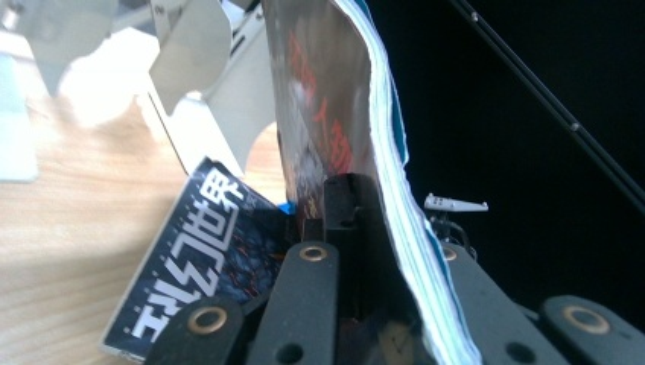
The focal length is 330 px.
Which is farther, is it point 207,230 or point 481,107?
point 481,107

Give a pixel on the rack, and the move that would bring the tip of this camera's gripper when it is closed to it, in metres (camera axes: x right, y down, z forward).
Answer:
[221,114], offset (-0.151, -0.102, 0.345)

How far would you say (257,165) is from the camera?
18.91 inches

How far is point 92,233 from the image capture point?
0.26 metres

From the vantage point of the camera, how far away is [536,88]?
1057mm

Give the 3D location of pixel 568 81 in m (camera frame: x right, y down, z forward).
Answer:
(0.759, -0.314, 1.014)

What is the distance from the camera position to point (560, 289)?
3.546ft

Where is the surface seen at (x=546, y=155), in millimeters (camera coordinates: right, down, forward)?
(727, -87, 1065)

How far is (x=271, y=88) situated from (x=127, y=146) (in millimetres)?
176

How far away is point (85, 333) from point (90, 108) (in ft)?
0.72

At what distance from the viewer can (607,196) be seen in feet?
3.27

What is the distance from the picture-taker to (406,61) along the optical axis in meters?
1.30

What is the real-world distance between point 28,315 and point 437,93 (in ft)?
4.19

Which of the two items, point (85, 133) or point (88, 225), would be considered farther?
point (85, 133)

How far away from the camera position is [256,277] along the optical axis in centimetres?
28.1

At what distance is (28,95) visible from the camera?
0.943 feet

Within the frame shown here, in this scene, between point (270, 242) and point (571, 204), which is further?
point (571, 204)

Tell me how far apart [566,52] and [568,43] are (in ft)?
0.09
